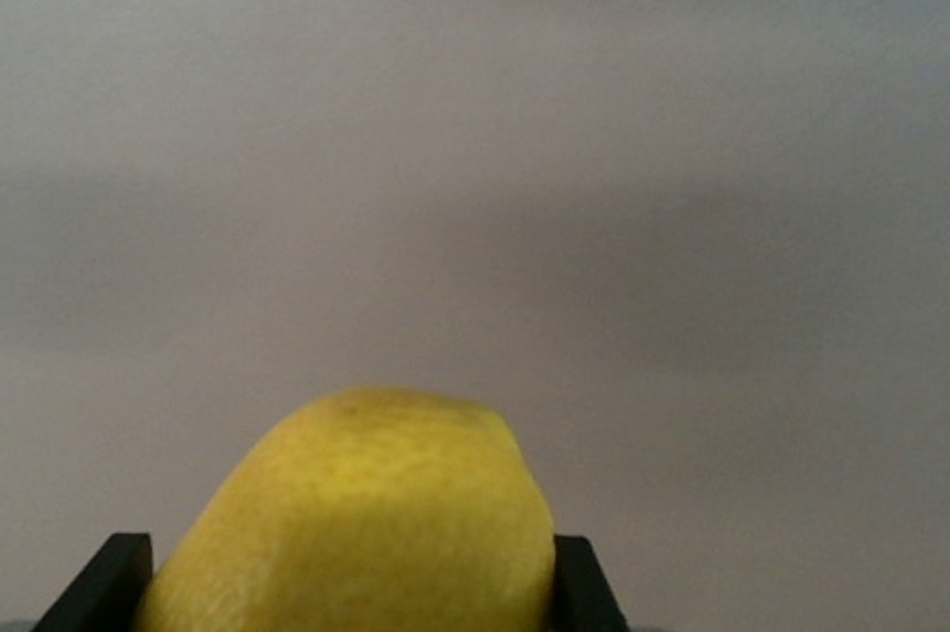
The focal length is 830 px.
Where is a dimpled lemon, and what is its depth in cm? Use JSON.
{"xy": [339, 626], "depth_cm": 11.5}
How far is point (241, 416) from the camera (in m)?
0.358
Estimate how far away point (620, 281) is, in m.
0.330
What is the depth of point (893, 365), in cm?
34.1
